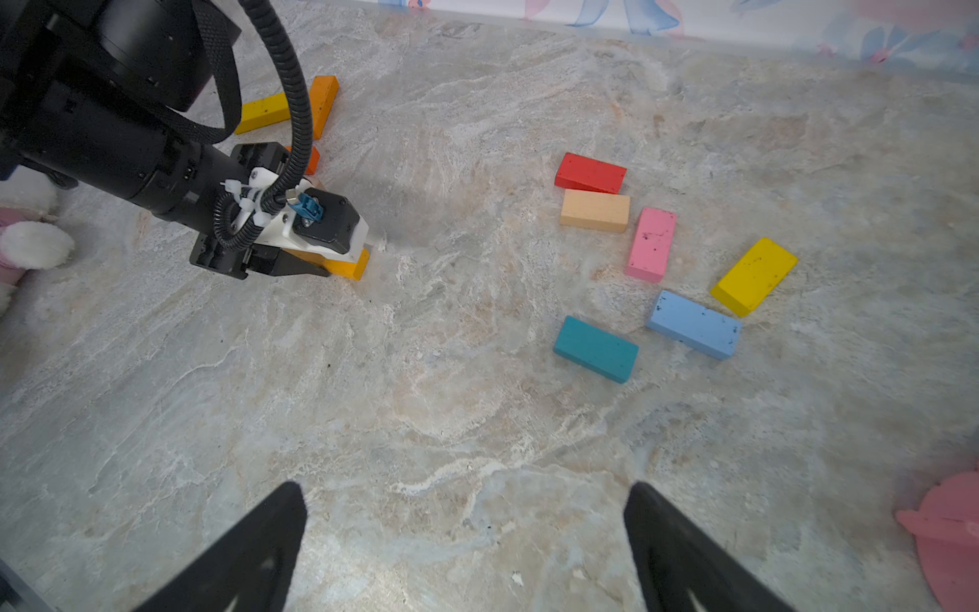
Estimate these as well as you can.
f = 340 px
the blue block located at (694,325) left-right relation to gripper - right
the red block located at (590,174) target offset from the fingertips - right 0.116 metres; up 0.046 metres; forward 0.292 metres
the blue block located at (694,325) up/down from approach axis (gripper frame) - down 0.046 metres
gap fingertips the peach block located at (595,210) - 0.287 metres
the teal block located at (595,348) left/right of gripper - right
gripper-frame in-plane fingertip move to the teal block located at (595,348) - right 0.101 metres; down 0.064 metres
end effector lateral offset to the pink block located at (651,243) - right 0.159 metres
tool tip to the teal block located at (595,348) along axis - 0.172 metres
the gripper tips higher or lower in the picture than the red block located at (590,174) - lower
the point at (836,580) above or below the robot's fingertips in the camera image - below
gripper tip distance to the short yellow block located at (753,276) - 0.303 metres
